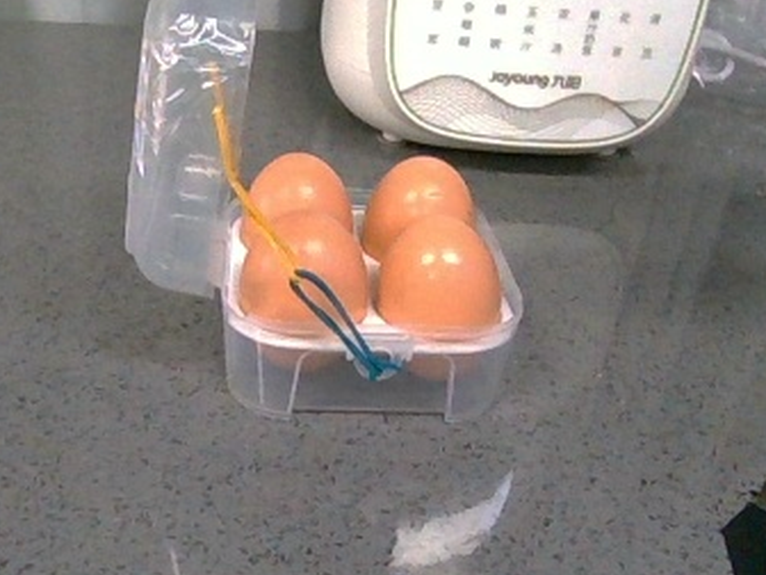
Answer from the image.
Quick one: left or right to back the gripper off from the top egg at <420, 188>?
left

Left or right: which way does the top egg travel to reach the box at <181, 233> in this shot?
left

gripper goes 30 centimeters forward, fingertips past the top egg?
yes

